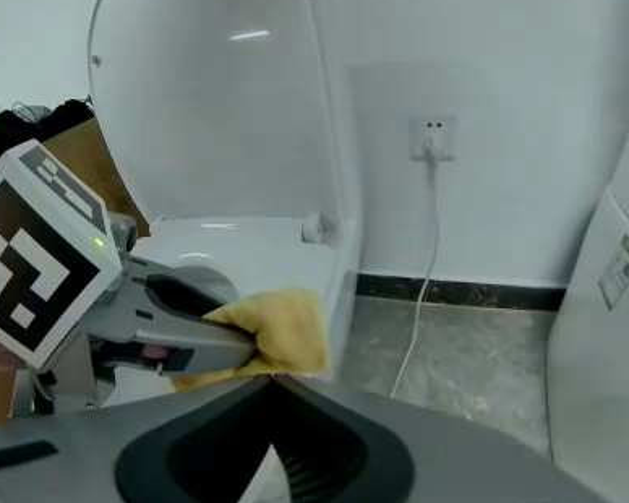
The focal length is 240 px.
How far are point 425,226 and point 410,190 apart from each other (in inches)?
3.68

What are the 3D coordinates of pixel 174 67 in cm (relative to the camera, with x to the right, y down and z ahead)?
(-15.1, -21.4, 21.2)

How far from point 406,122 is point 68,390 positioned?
0.55 m

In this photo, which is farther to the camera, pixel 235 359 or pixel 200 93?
pixel 200 93

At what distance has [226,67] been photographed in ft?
0.67

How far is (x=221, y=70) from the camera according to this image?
208mm

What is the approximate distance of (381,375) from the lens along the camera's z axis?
539 millimetres

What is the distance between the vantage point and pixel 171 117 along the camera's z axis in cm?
25.1

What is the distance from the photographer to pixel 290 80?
0.659 ft

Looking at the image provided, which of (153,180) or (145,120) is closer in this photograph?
(145,120)

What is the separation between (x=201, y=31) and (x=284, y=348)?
31.0 centimetres

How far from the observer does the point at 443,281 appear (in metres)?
0.62

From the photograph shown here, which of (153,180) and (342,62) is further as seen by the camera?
(342,62)

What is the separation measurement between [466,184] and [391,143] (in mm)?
170

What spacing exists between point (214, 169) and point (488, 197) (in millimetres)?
512

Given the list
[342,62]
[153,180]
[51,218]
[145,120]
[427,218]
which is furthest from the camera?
[427,218]

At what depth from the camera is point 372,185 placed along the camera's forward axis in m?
0.51

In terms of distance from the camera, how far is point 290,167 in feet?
0.84

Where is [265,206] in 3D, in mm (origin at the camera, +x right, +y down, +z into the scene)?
(-61, -56, 298)

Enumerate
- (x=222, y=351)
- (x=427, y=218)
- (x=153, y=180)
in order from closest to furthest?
(x=222, y=351) → (x=153, y=180) → (x=427, y=218)

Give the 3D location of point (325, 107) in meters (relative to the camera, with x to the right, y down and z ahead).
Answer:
(0.013, -0.131, 0.209)

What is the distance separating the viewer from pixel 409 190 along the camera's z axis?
0.50m

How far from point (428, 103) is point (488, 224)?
0.934ft
